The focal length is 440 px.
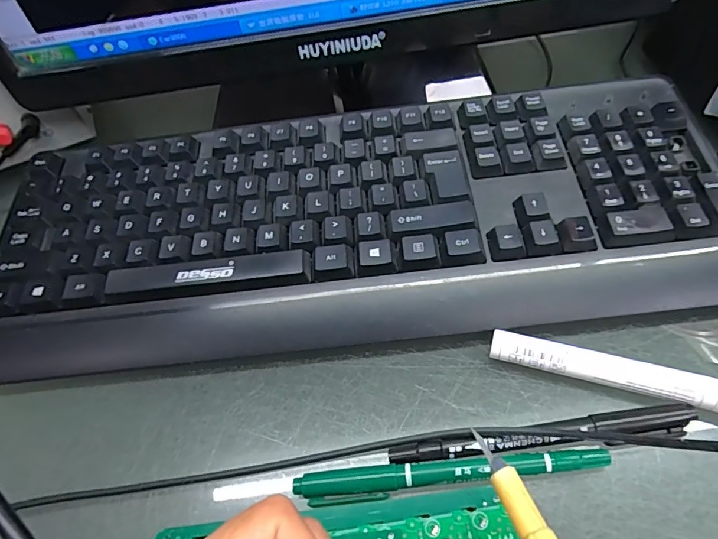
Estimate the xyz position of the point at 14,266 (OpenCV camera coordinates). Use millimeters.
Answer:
(-202, -2, 270)

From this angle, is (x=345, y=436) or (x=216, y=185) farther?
(x=216, y=185)

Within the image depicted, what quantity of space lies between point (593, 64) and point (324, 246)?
341 millimetres

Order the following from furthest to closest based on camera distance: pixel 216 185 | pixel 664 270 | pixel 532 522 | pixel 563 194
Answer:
pixel 216 185 → pixel 563 194 → pixel 664 270 → pixel 532 522

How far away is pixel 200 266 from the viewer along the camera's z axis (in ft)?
0.827

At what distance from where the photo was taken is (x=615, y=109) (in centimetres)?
27.0

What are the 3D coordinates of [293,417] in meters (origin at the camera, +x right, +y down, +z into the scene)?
(-0.033, 0.075, 0.227)

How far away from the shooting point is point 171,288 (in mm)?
249

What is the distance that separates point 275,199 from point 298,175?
0.022 m

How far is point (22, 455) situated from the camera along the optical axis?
246 mm

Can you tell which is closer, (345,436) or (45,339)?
(345,436)

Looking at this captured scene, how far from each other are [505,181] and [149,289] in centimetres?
21.5

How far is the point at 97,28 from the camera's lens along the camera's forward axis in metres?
0.281

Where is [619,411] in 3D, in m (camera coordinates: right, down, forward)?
(0.123, 0.067, 0.202)

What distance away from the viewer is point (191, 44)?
0.290 metres

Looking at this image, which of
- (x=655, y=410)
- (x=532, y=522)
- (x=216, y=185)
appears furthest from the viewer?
(x=216, y=185)

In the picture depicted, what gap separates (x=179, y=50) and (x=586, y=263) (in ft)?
0.923

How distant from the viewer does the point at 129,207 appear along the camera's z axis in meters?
0.281

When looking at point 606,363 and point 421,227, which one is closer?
point 606,363

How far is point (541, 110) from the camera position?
0.277m

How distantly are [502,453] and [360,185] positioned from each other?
0.535ft

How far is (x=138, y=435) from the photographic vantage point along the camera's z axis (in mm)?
235

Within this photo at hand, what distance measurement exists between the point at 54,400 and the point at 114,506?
0.252ft
